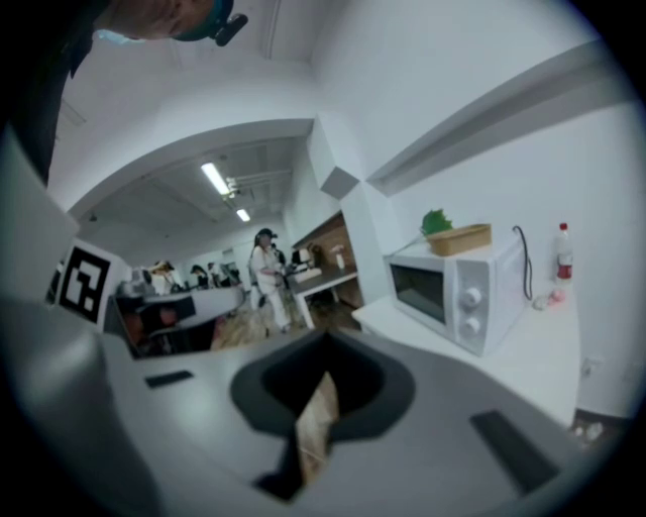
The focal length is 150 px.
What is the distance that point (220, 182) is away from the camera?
2490 millimetres

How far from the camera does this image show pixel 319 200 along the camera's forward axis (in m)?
2.029

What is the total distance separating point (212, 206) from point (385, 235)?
5.351 metres

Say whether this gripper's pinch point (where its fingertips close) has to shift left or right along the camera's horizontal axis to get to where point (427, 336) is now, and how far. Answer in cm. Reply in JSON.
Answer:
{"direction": "right", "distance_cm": 32.7}

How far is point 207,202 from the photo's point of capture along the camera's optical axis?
3754 millimetres

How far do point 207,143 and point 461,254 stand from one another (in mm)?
1678

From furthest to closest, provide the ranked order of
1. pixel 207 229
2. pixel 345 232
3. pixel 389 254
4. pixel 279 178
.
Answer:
pixel 207 229, pixel 279 178, pixel 345 232, pixel 389 254

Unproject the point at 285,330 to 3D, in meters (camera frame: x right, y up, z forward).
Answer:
(-0.634, -1.159, 2.164)

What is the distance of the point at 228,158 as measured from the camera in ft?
7.640

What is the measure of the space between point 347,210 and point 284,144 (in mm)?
2291

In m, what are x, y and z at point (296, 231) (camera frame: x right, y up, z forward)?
(-0.845, 0.677, 4.203)

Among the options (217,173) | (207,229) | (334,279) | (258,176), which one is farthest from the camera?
(207,229)

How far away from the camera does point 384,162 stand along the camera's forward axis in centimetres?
77.9

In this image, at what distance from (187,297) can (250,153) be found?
3.386 metres

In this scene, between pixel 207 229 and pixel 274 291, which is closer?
pixel 274 291

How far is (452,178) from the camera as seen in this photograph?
1.899ft

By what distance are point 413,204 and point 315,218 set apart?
1.743 metres

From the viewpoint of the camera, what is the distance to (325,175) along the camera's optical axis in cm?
113.7

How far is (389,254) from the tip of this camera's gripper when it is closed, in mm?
528

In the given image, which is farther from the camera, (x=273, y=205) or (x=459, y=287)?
(x=273, y=205)

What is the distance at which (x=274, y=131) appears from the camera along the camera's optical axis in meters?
1.043

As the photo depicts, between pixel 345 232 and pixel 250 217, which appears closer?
pixel 345 232

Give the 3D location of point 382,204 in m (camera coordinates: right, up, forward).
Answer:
(0.403, 0.371, 1.032)

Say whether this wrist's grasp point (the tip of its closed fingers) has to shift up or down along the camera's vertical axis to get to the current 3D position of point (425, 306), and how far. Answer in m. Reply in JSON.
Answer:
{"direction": "down", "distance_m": 0.109}

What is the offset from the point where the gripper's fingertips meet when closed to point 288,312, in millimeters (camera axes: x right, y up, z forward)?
(-790, -1138, 2912)

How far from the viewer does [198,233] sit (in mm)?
4835

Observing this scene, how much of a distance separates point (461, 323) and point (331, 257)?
2322mm
